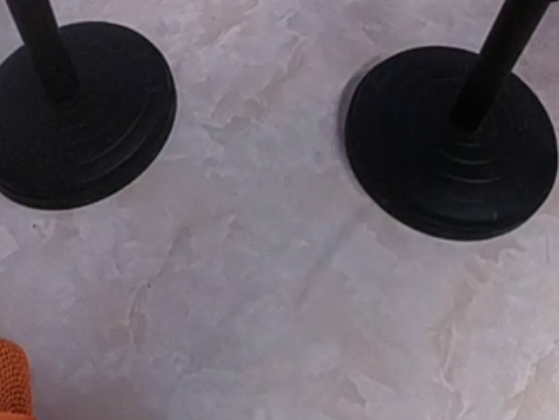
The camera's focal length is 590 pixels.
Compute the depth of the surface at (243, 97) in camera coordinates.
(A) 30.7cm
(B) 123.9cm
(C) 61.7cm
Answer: (A)
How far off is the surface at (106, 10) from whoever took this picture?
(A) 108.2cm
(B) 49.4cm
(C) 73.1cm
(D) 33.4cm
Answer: (D)
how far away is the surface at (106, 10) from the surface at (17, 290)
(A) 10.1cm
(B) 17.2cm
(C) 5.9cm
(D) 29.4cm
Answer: (B)
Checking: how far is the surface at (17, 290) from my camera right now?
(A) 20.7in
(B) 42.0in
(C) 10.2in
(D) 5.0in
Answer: (C)
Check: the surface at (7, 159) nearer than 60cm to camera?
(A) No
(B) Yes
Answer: (B)
